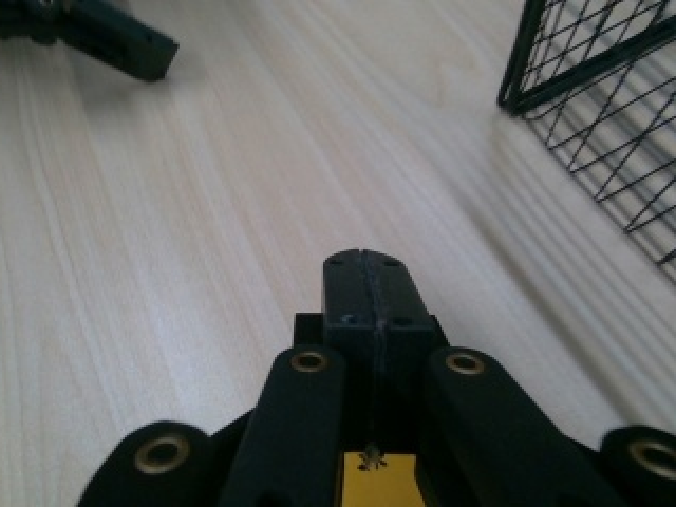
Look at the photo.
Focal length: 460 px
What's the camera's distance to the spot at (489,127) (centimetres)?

It's 17.2 cm away.

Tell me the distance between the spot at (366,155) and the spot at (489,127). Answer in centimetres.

4.6 cm or so.

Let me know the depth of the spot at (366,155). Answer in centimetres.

It's roughly 17.3 cm from the lens.

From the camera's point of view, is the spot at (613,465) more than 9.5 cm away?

No

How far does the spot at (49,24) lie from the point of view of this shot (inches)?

6.6 in or so.

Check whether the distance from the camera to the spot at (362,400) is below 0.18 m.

Yes

